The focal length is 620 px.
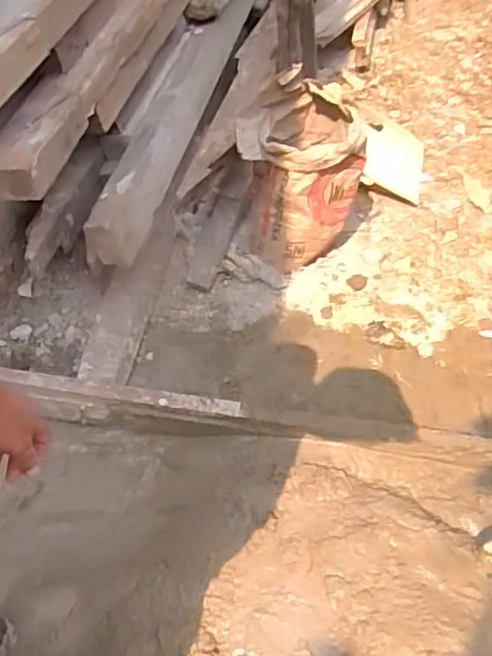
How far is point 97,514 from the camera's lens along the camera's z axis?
1.403 meters

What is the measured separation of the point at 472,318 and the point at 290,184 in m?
0.690

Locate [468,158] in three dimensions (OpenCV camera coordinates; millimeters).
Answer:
(873, -666, 2425)

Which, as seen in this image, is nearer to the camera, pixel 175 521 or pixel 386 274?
pixel 175 521

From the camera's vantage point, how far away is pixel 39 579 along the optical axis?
4.166ft

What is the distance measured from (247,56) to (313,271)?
98.7cm

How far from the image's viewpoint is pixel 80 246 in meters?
1.795

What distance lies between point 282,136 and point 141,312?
673 mm

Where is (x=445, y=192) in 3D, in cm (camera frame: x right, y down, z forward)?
(72.4, -49.2, 223.9)

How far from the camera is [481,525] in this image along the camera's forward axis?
54.28 inches

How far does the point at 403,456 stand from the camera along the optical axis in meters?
1.416

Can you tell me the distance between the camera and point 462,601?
1179 mm

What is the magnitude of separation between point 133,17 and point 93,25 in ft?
0.379

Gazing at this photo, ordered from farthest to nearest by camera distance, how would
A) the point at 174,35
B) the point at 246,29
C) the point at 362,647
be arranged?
the point at 246,29 > the point at 174,35 > the point at 362,647

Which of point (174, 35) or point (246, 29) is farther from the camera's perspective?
point (246, 29)

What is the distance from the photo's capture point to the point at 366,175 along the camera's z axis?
7.063 ft

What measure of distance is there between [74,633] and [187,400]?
0.527 meters

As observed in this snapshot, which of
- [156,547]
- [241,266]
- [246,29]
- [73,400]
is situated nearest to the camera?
[156,547]

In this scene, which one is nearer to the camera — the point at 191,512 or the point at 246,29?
the point at 191,512

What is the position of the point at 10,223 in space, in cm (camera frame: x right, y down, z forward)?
(-66.3, -29.4, 173.0)

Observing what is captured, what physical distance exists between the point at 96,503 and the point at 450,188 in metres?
1.653

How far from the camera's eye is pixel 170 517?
135.3 cm

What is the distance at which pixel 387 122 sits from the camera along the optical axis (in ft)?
8.154
